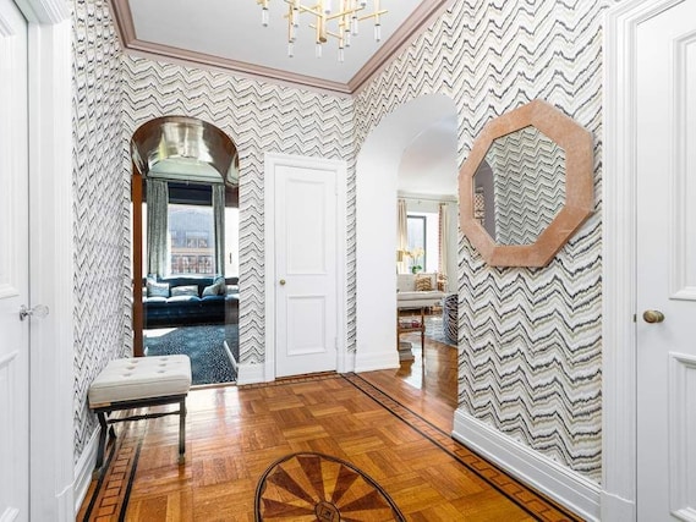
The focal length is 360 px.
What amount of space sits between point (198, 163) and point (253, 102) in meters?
4.15

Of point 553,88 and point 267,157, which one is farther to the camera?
point 267,157

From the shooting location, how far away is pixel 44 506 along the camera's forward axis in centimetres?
138

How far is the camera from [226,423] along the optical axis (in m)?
2.43

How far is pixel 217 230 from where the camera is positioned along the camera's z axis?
24.6 ft

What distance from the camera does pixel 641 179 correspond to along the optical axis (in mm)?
1374

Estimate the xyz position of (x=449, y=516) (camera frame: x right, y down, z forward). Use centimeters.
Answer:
(43, 109, 155)

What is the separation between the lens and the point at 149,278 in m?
6.73

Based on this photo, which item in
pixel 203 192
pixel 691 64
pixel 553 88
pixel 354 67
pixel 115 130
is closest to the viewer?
pixel 691 64

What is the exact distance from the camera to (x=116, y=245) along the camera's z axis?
266 centimetres

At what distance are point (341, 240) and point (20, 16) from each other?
2.63 meters

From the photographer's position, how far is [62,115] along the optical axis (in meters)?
1.44

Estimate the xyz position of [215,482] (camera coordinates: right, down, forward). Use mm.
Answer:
(-652, 1090, 1779)

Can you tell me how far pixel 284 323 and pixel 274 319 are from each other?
0.10m

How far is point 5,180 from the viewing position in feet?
4.09

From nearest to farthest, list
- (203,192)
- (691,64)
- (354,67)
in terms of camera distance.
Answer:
1. (691,64)
2. (354,67)
3. (203,192)

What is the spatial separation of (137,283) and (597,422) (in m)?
3.35

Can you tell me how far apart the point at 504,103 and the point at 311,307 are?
233 cm

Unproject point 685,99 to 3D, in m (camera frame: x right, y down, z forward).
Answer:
(1.16, -0.55, 1.26)

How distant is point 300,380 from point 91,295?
1908mm

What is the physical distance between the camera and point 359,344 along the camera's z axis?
3572mm

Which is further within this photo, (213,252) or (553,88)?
(213,252)

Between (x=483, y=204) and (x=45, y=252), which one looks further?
(x=483, y=204)
